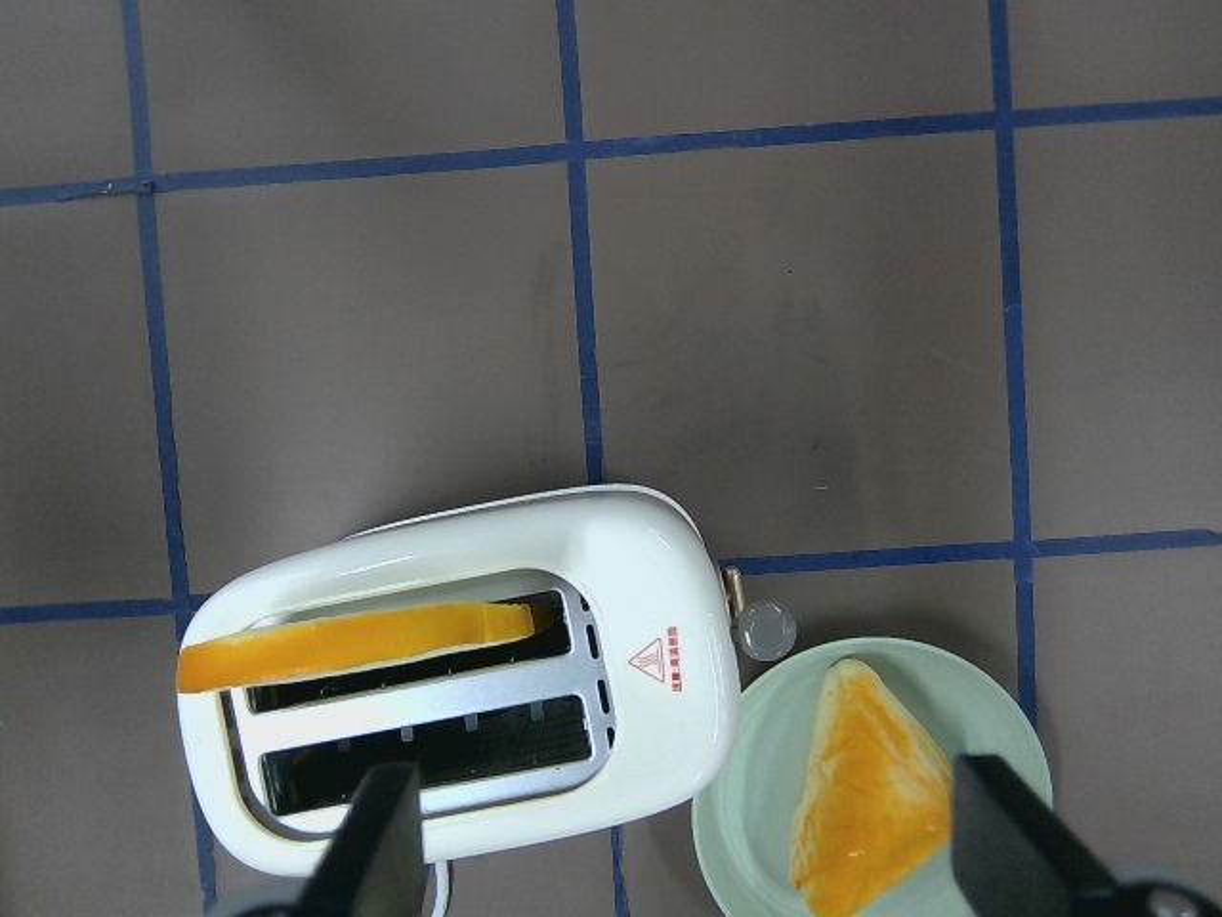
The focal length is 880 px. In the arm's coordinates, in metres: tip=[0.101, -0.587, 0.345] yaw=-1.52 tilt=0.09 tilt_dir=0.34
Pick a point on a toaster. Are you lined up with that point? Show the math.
Toaster: at (659, 575)
Where the gripper would land: (661, 606)
Gap right in the picture: about 0.000 m
Gap up in the picture: about 0.012 m
Picture right, in the arm's axes = (cos(yaw), sin(yaw)) = (cos(-1.52), sin(-1.52)) = (0.051, -0.999)
Picture up, in the arm's axes = (-sin(yaw), cos(yaw)) = (0.999, 0.051)
Move = gap right * picture right + gap up * picture up = 0.000 * (0.051, -0.999) + 0.012 * (0.999, 0.051) = (0.012, 0.001) m
Target = tip + move = (0.101, -0.587) + (0.012, 0.001) = (0.113, -0.586) m
Distance to move = sqrt(0.012^2 + 0.001^2) = 0.012 m
Lined up (within 0.02 m)? 0.012 < 0.02, so yes
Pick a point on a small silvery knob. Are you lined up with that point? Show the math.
Small silvery knob: at (768, 627)
Where the gripper would land: (661, 606)
Gap right in the picture: about 0.043 m
Gap up in the picture: about -0.011 m
Picture right, in the arm's axes = (cos(yaw), sin(yaw)) = (cos(-1.52), sin(-1.52)) = (0.051, -0.999)
Picture up, in the arm's axes = (-sin(yaw), cos(yaw)) = (0.999, 0.051)
Move = gap right * picture right + gap up * picture up = 0.043 * (0.051, -0.999) + (-0.011) * (0.999, 0.051) = (-0.009, -0.044) m
Target = tip + move = (0.101, -0.587) + (-0.009, -0.044) = (0.092, -0.631) m
Distance to move = sqrt((-0.009)^2 + (-0.044)^2) = 0.045 m
Lined up (within 0.02 m)? 0.045 >= 0.02, so no
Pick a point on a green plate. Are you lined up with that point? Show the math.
Green plate: at (755, 805)
Where the gripper would land: (661, 606)
Gap right in the picture: about 0.057 m
Gap up in the picture: about -0.146 m
Picture right, in the arm's axes = (cos(yaw), sin(yaw)) = (cos(-1.52), sin(-1.52)) = (0.051, -0.999)
Picture up, in the arm's axes = (-sin(yaw), cos(yaw)) = (0.999, 0.051)
Move = gap right * picture right + gap up * picture up = 0.057 * (0.051, -0.999) + (-0.146) * (0.999, 0.051) = (-0.143, -0.064) m
Target = tip + move = (0.101, -0.587) + (-0.143, -0.064) = (-0.042, -0.651) m
Distance to move = sqrt((-0.143)^2 + (-0.064)^2) = 0.157 m
Lined up (within 0.02 m)? 0.157 >= 0.02, so no
